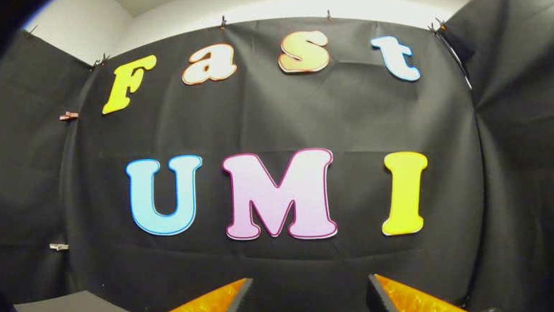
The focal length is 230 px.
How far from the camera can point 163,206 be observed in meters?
0.767

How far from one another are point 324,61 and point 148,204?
35.66 inches

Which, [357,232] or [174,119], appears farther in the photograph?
[174,119]

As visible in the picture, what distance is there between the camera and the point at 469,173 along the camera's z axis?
673 mm

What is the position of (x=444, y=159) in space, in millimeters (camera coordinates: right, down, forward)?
(608, -3, 704)

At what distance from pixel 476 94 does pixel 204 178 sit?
3.850 feet

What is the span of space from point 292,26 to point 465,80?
82.9 centimetres

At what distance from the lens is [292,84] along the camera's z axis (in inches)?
32.40

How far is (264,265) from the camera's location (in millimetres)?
689

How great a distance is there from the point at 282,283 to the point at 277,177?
408mm

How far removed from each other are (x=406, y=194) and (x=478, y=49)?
2.713 feet

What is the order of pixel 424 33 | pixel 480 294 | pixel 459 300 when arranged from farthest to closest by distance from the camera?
pixel 424 33, pixel 459 300, pixel 480 294

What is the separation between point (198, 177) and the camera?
0.783 meters

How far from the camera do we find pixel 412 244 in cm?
65.2

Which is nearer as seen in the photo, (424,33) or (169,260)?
(169,260)

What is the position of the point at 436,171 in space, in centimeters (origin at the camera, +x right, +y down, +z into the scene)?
(56.7, 4.7, 69.9)

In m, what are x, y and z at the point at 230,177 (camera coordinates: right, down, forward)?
(-0.157, 0.080, 0.772)

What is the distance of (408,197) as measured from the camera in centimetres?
69.0

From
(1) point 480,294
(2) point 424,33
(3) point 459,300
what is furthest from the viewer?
(2) point 424,33

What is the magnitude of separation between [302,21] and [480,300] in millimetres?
1579

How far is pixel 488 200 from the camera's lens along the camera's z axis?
61.5cm

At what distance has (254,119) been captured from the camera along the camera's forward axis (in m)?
0.807
